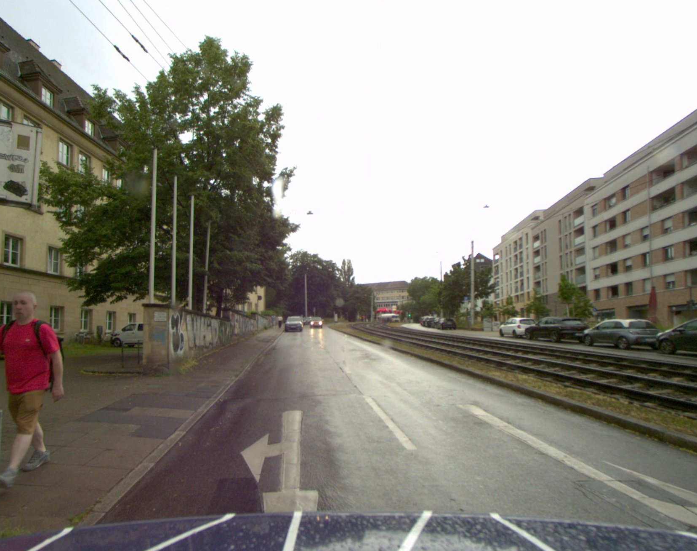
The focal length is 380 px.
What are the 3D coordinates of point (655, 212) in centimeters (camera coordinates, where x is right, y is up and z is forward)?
(3206, 624, 4695)

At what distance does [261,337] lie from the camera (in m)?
25.9

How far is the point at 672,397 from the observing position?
8381 millimetres

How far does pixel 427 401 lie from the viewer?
24.2 feet

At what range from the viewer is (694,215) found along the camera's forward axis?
1704 inches

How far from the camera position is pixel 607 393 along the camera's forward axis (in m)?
8.05

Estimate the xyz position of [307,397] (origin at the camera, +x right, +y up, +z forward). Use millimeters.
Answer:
(-912, -2554, 7738)

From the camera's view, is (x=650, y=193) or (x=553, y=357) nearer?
(x=553, y=357)

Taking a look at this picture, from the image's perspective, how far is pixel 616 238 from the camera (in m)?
53.9

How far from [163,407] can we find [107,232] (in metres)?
11.4

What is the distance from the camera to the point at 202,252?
18230 millimetres

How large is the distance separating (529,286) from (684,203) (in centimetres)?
3879

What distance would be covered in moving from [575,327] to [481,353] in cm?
1113

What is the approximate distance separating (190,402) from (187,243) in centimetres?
1059

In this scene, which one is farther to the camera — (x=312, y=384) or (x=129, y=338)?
(x=129, y=338)

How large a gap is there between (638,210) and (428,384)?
170 feet

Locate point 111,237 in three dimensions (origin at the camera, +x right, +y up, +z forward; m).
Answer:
(-9.99, 1.58, 15.03)

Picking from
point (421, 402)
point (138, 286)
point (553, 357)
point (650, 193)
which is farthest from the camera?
point (650, 193)

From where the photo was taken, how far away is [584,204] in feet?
202

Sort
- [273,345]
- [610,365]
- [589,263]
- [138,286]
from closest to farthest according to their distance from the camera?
1. [610,365]
2. [138,286]
3. [273,345]
4. [589,263]

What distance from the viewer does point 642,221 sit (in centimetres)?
4901

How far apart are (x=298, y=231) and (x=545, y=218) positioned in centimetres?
6122

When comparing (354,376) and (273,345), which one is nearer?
(354,376)
